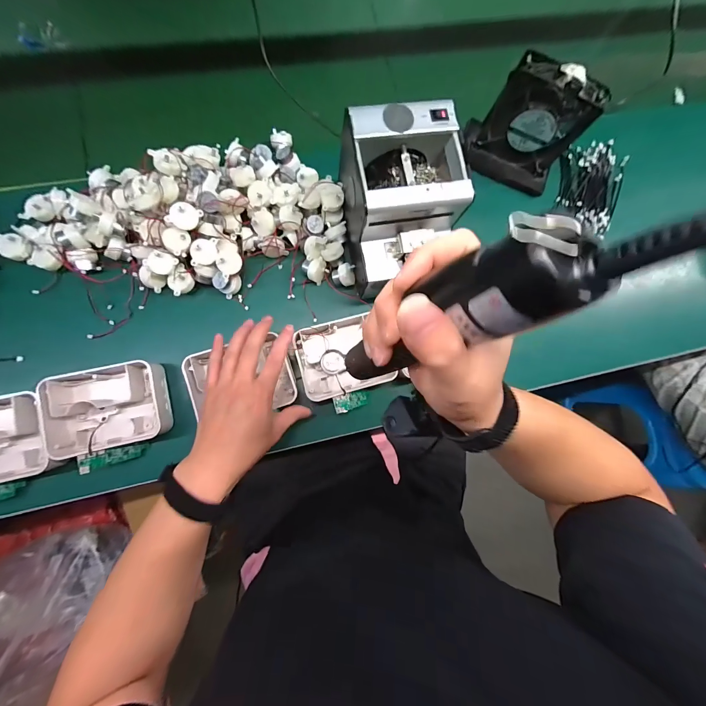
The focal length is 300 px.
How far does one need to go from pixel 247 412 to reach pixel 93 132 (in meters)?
0.53

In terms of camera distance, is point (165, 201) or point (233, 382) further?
point (165, 201)

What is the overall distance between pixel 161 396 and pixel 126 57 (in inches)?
21.55

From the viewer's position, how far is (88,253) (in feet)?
1.30

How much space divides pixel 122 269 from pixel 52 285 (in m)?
0.09

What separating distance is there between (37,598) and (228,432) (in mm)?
708

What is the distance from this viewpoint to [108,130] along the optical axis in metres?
0.49

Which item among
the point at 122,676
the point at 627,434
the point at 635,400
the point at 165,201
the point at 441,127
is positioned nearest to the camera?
the point at 122,676

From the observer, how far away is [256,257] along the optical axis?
17.43 inches

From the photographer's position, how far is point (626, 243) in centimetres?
9.6

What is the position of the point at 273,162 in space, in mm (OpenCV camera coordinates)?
(-114, -273, 433)

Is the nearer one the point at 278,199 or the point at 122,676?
the point at 122,676

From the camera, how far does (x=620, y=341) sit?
19.73 inches

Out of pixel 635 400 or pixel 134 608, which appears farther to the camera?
pixel 635 400

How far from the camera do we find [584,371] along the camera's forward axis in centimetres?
51.5

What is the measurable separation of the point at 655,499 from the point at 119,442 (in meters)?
0.57

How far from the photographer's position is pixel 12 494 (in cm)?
37.4

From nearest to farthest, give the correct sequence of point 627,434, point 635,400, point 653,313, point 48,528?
point 653,313 → point 48,528 → point 635,400 → point 627,434

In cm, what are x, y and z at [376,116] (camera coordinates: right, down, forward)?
(2.5, -25.8, 32.8)

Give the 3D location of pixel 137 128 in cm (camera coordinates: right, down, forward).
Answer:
(-37.2, -38.7, 51.9)

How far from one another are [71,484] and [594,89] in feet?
2.83

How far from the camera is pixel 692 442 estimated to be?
0.72 meters

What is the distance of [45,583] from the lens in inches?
24.18
